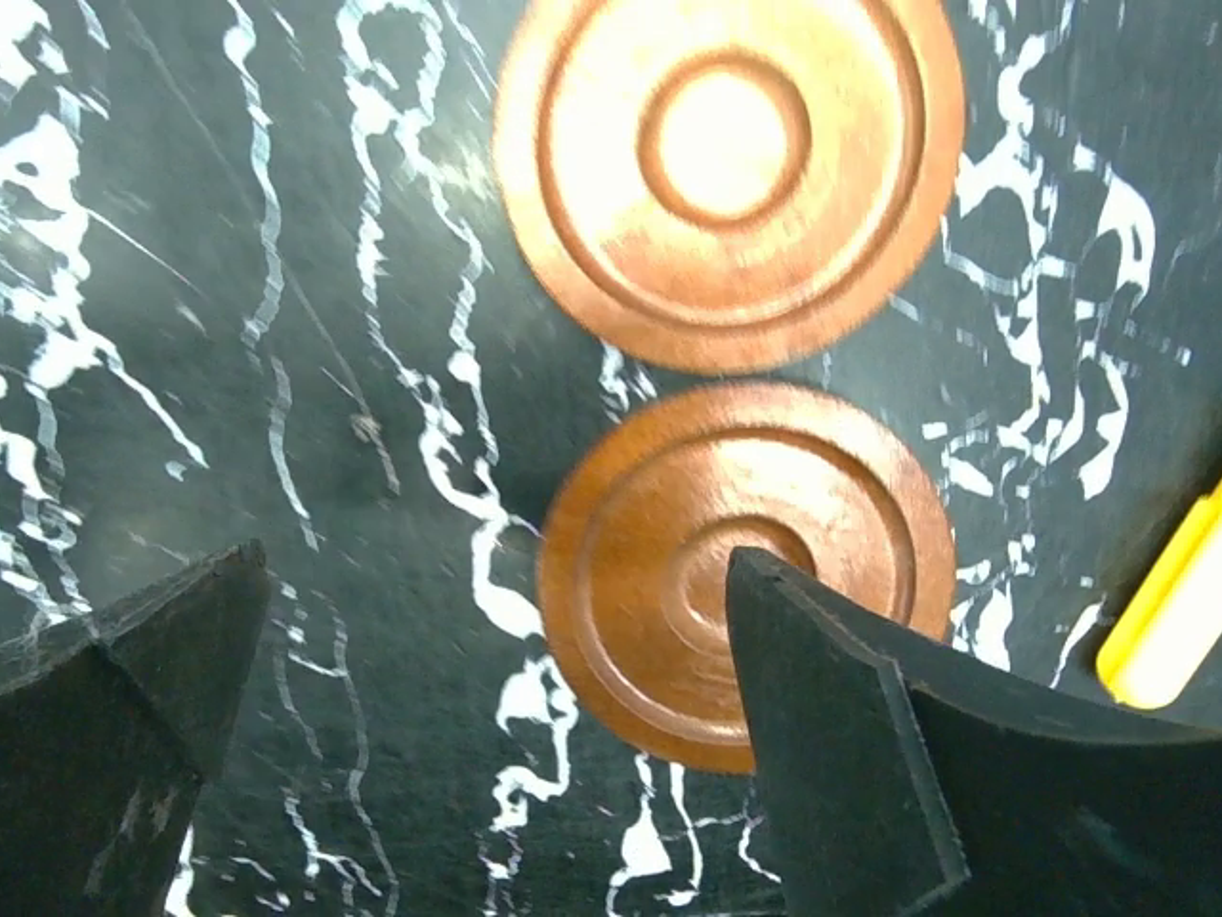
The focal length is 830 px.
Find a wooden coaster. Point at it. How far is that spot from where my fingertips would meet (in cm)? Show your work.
Where the fingertips would meet: at (488, 565), depth ≈ 14.9 cm
Wooden coaster: at (747, 463), depth ≈ 21.5 cm
Forward = object depth - fingertip depth = 21.5 - 14.9 = 6.6 cm
Right of the fingertips ≈ 6.4 cm
Down from the fingertips ≈ -1.9 cm
Total distance = sqrt(forward^2 + right^2 + down^2) = sqrt(6.6^2 + 6.4^2 + (-1.9)^2) = 9.4 cm
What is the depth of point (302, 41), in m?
0.20
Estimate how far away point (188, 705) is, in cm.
11.5
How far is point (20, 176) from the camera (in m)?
0.22
